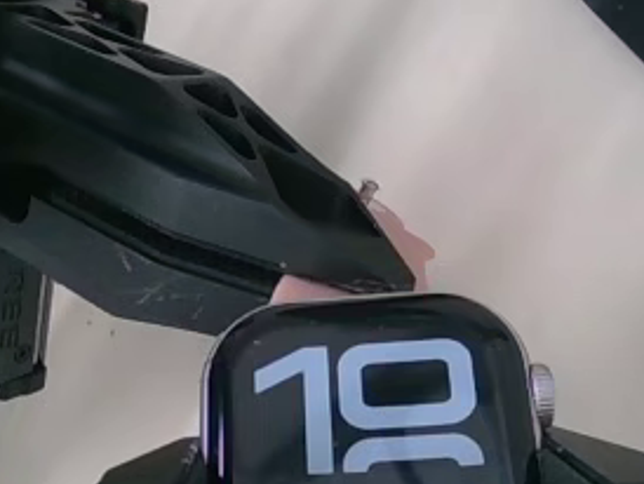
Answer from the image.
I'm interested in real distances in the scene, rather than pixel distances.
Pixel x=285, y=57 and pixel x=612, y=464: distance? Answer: About 0.214 m.
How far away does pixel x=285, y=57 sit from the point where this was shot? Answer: I'd say 0.284 m.
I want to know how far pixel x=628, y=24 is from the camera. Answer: Its depth is about 0.213 m.
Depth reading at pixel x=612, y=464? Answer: The camera is 0.087 m from pixel x=612, y=464.
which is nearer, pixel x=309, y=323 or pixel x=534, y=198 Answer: Should be pixel x=309, y=323.
